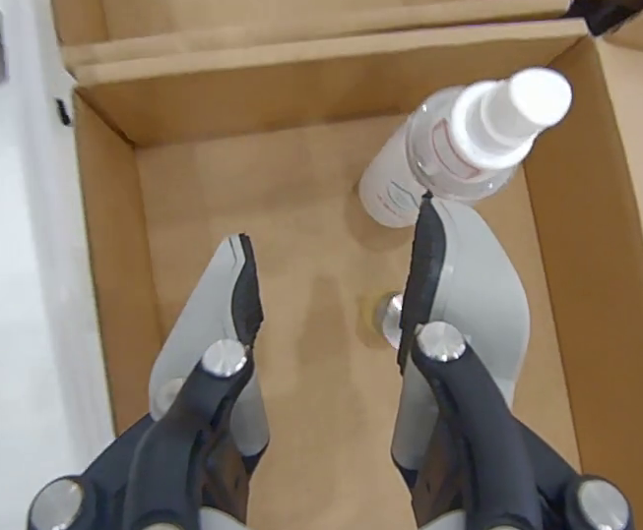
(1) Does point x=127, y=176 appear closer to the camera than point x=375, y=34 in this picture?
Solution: No
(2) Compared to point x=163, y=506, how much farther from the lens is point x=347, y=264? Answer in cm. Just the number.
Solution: 18.0
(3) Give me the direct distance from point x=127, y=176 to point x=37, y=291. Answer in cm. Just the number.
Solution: 7.4
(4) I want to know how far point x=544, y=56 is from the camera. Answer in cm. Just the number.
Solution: 20.5
